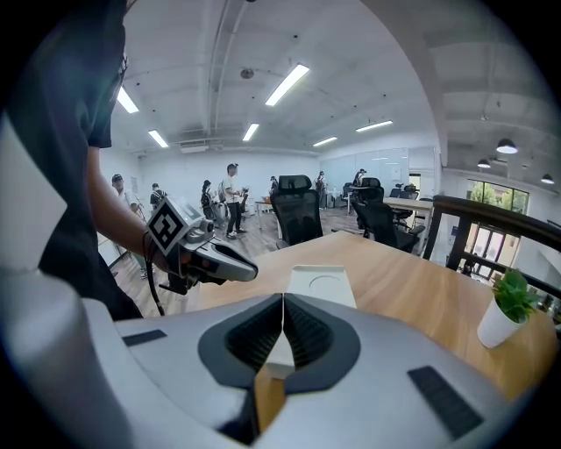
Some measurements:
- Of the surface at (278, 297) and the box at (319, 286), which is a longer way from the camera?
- The box at (319, 286) sits farther back.
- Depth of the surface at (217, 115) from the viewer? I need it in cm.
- Approximately 302.0 cm.
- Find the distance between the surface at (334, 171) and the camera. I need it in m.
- 5.777 m, roughly.
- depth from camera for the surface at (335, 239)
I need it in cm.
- The surface at (335, 239) sits about 70.5 cm away.
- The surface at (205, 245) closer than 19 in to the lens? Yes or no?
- Yes
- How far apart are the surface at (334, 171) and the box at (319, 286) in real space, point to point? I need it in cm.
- About 658.5 cm.
